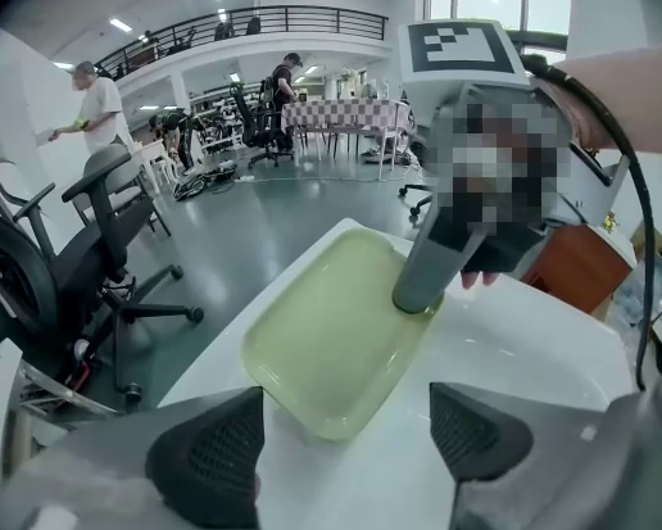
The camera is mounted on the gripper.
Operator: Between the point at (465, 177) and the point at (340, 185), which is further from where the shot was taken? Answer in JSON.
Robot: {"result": "point at (340, 185)"}
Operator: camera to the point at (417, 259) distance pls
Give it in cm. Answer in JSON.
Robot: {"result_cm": 9.9}
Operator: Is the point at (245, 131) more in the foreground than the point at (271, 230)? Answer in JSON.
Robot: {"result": false}
